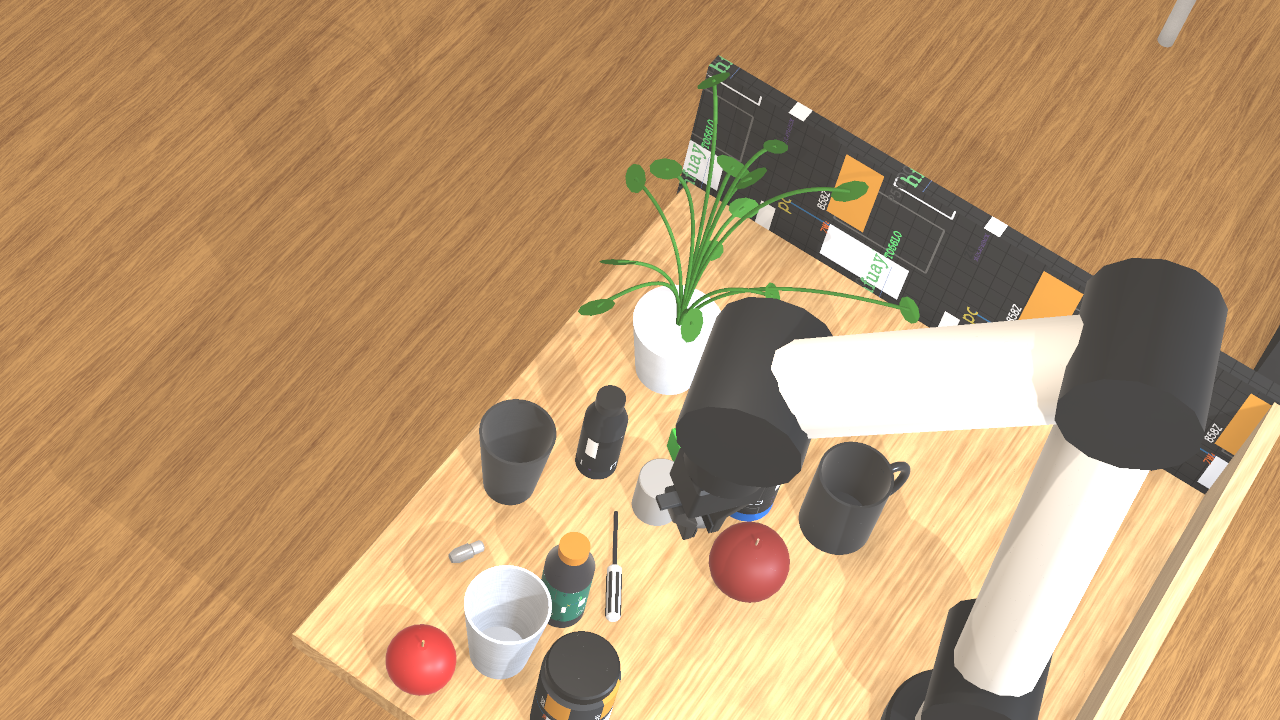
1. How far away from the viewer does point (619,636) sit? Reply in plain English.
The camera is 2.02 meters from point (619,636).
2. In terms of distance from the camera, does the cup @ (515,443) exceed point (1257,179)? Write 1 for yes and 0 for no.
0
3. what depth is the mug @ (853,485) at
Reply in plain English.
Its depth is about 2.13 meters.
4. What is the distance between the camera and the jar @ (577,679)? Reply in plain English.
Around 1.84 meters.
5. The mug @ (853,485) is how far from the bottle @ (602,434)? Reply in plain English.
Around 0.28 meters.
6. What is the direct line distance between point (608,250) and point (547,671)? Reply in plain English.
Estimated: 1.28 meters.
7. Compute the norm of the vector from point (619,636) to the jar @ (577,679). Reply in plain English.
Straight line: 0.18 meters.
